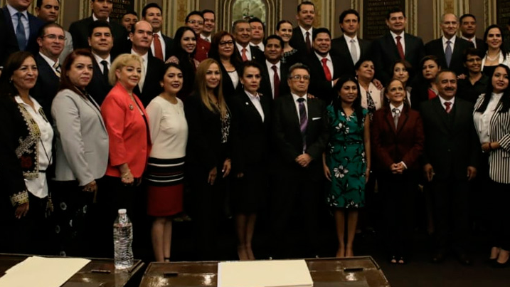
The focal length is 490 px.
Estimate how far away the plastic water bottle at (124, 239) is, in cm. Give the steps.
Opposite edges: (122, 208), (124, 270)
Real size ≈ 22.1 cm
Size in pixels = sqrt((124 - 122)^2 + (270 - 208)^2) = 62 px
Depth = focal length * real size / size in pixels = 490 * 22.1 / 62 = 174.7 cm
